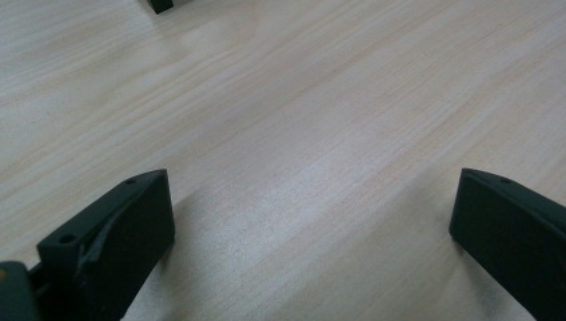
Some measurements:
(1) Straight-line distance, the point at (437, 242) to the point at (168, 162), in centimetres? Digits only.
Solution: 13.4
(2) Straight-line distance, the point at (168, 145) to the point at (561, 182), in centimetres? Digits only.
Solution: 19.7
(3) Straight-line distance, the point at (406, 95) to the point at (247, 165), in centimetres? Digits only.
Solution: 9.9
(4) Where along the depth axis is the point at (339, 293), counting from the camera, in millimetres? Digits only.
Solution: 120
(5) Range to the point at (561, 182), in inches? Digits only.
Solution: 5.5
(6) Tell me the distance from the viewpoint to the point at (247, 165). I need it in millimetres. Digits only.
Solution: 147
